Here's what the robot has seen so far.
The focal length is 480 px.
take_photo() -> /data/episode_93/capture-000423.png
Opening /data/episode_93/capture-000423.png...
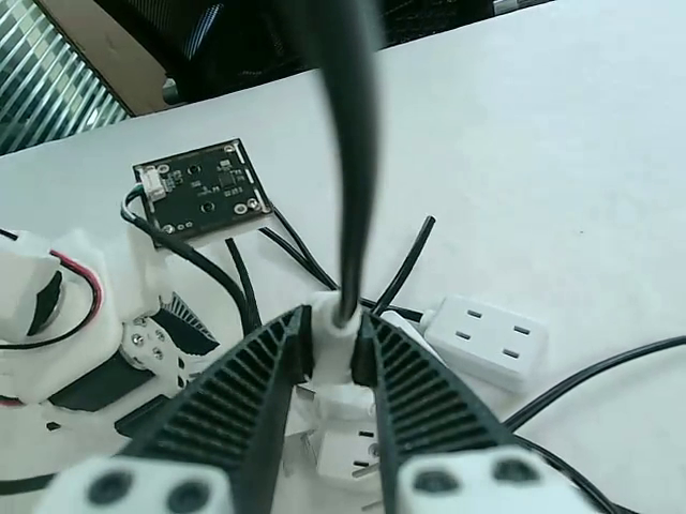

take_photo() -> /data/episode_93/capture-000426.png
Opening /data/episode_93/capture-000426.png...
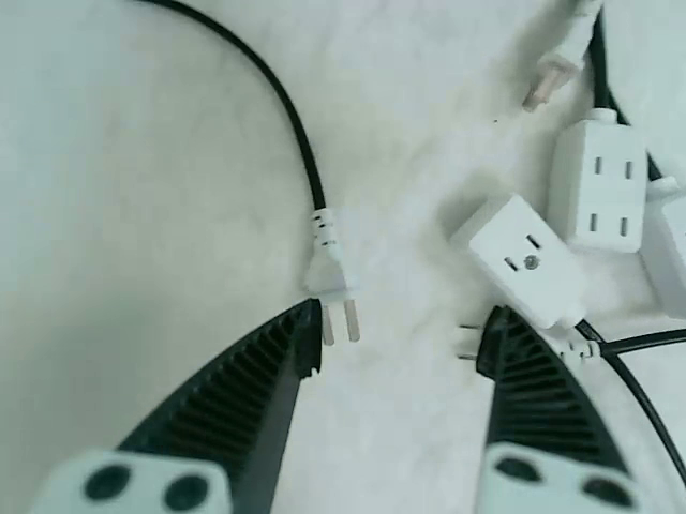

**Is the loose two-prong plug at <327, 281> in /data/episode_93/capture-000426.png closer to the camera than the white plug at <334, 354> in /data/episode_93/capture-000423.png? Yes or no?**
no

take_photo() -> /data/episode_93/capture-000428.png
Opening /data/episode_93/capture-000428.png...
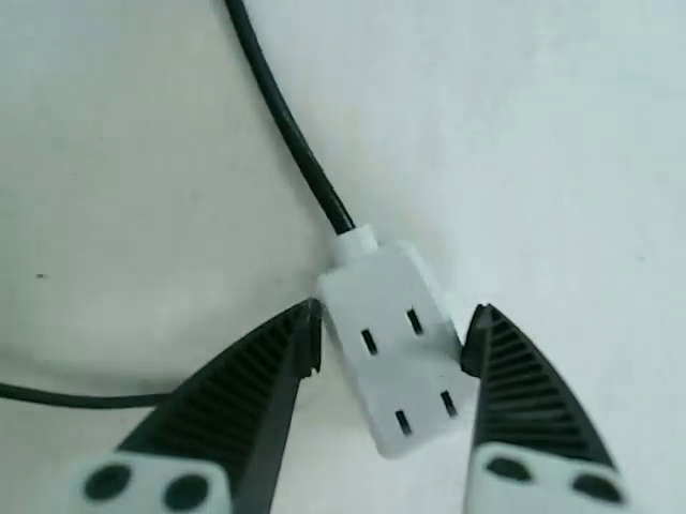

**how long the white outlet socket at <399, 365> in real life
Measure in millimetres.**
approx. 57 millimeters

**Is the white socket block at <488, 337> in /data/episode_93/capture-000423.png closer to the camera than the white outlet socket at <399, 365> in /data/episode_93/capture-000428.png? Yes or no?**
no

